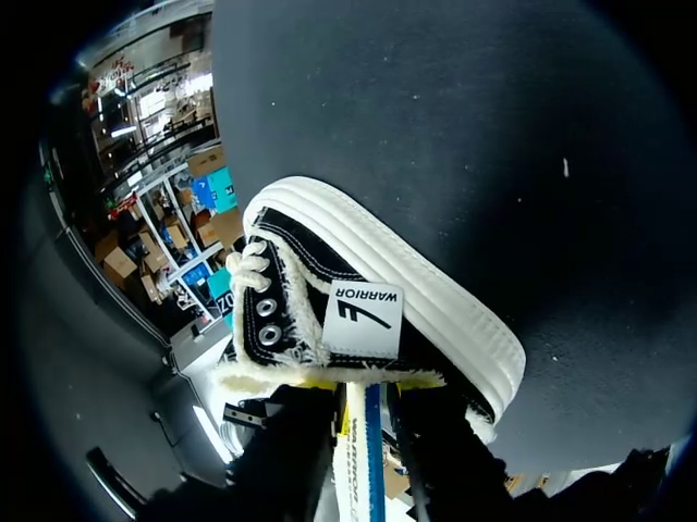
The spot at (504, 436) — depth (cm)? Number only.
15
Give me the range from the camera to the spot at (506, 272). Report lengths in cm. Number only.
9
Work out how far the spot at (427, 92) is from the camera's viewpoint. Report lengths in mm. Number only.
67
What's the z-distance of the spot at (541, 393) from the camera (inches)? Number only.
4
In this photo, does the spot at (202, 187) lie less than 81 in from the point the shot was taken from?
yes
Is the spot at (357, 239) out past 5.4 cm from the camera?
yes
